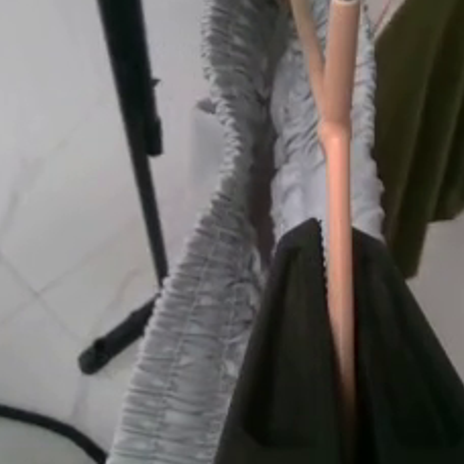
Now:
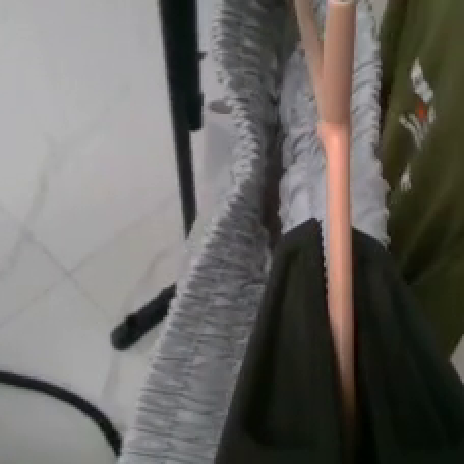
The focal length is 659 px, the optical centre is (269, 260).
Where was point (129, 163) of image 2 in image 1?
[102, 178]
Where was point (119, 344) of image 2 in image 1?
[87, 369]
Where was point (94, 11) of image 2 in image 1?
[69, 19]
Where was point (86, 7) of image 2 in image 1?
[61, 14]
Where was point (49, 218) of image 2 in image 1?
[19, 236]
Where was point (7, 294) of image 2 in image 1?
out of view
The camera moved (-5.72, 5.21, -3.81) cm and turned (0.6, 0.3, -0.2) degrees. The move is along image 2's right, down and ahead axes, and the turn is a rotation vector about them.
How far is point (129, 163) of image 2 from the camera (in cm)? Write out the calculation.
Same point in image 1: (102, 178)
Lens distortion: small
Corrected for the turn = (102, 178) rotated by (-0.6, -0.3, 0.2) degrees = (99, 184)
Parallax in x = 99 - 129 = -30 px
Pixels from centre = 99 - 269 = -170 px
Depth = (focal length * move right - pixels from centre * move ahead) / parallax = (659 * (-5.72) - (-170) * (-3.81)) / (-30) = (-3769.48 - 647.7) / (-30) = -4417.18 / (-30) = 147.2 cm
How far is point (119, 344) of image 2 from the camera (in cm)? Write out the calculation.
Same point in image 1: (87, 369)
Lens distortion: small
Corrected for the turn = (87, 369) rotated by (-0.6, -0.3, 0.2) degrees = (83, 376)
Parallax in x = 83 - 119 = -36 px
Pixels from centre = 83 - 269 = -186 px
Depth = (focal length * move right - pixels from centre * move ahead) / parallax = (659 * (-5.72) - (-186) * (-3.81)) / (-36) = (-3769.48 - 708.66) / (-36) = -4478.14 / (-36) = 124.4 cm
